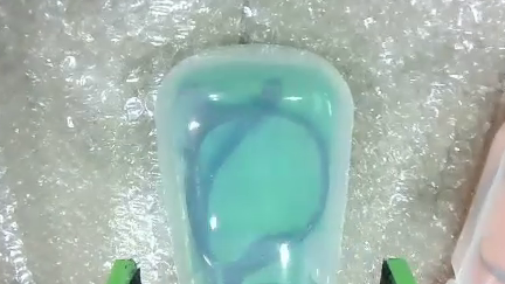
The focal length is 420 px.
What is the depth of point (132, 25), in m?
0.132
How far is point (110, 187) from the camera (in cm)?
15.9
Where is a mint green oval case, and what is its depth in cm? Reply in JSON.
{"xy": [254, 227], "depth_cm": 14.3}
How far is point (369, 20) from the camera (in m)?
0.129
